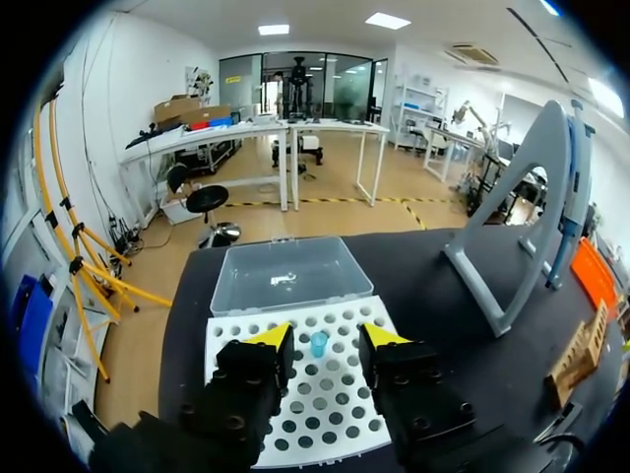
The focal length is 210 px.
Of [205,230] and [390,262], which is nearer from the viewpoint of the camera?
[390,262]

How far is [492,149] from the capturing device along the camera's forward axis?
1809 mm

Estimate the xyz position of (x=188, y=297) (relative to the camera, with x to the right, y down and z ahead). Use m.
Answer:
(-0.165, 0.061, 0.208)

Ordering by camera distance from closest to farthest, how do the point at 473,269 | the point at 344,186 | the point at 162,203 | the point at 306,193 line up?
the point at 473,269 → the point at 162,203 → the point at 306,193 → the point at 344,186

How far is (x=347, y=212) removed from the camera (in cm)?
183.1

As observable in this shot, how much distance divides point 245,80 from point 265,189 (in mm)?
4138

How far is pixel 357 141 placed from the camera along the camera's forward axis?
13.234ft

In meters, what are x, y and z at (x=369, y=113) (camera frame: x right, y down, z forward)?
(1.205, -3.636, 4.805)

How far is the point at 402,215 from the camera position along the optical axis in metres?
1.853

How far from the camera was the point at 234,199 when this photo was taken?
1.931 metres

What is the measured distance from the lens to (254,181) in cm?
188.1

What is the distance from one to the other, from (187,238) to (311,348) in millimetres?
1764

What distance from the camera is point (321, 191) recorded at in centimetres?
210.8

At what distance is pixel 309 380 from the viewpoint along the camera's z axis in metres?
0.103

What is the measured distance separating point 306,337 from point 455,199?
2.790 metres

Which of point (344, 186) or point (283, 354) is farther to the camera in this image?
point (344, 186)

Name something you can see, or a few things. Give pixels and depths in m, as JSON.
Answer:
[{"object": "white tip rack", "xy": [315, 408], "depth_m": 0.091}]

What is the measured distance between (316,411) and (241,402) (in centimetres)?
4.9
